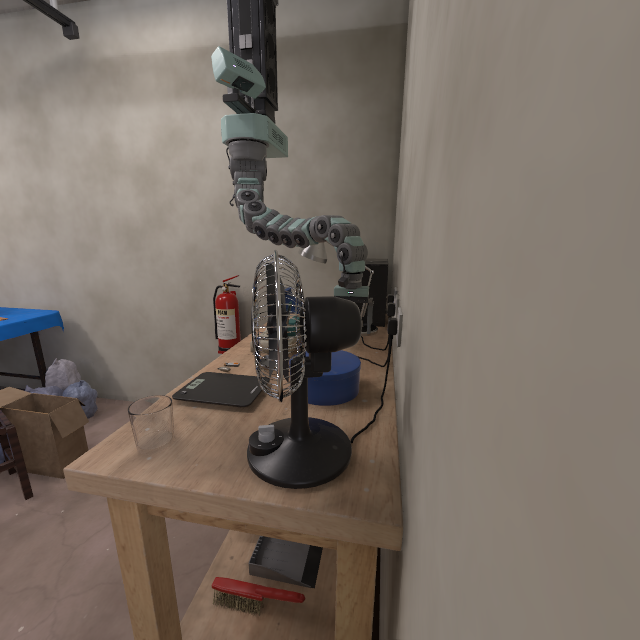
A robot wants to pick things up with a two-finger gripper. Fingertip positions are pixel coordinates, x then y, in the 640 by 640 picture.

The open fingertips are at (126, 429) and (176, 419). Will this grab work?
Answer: Yes

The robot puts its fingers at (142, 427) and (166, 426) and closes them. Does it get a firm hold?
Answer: No

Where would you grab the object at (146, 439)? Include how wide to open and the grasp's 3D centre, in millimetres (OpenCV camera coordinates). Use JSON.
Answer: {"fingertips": [[127, 431], [177, 418]], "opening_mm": 88, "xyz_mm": [-328, 206, 632]}

